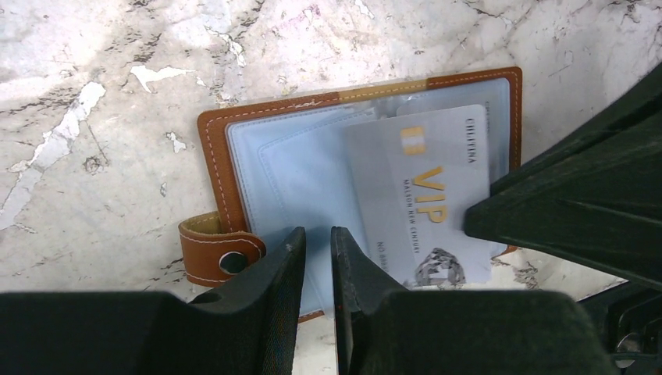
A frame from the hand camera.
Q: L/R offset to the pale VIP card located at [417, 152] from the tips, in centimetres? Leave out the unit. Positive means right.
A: 4
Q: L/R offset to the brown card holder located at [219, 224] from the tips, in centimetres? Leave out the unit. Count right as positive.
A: -4
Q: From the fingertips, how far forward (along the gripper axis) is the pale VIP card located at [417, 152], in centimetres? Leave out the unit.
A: 2
